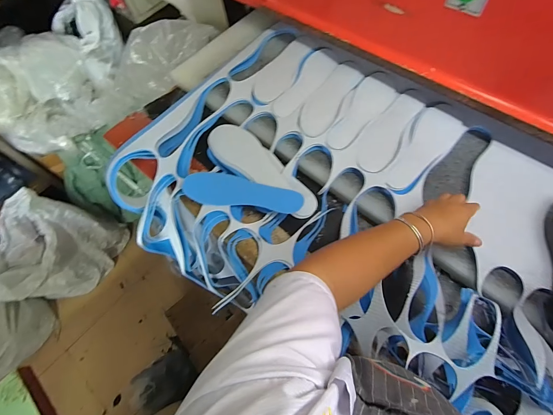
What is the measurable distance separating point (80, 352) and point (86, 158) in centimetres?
90.7

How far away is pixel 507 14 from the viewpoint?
1.553 feet

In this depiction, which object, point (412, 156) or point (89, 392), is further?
point (89, 392)

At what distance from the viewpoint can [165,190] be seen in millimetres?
642

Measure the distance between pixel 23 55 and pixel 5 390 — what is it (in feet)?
4.241

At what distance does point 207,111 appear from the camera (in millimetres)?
764

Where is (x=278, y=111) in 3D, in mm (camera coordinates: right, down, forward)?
(6, -227, 693)

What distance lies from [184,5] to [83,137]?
27.37 inches

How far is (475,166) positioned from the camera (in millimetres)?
581

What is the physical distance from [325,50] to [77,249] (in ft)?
4.903

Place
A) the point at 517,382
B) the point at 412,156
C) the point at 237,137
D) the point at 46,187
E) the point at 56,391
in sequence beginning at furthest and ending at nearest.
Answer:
the point at 46,187
the point at 56,391
the point at 237,137
the point at 412,156
the point at 517,382

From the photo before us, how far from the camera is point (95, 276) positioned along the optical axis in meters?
1.565

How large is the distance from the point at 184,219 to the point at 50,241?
3.356 feet

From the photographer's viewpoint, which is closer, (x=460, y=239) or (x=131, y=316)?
(x=460, y=239)

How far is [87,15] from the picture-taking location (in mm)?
1310

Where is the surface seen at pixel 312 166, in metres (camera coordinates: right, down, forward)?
(0.081, -0.091, 0.647)

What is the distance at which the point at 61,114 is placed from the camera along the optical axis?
128.5 centimetres

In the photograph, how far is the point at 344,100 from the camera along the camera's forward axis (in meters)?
0.685

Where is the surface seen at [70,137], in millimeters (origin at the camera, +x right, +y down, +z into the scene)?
(-867, -296, 1262)

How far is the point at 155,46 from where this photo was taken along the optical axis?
2.975 feet

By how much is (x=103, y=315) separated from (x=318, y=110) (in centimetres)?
147.1

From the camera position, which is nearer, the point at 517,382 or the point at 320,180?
the point at 517,382

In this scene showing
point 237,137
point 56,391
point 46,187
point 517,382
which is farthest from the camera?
point 46,187
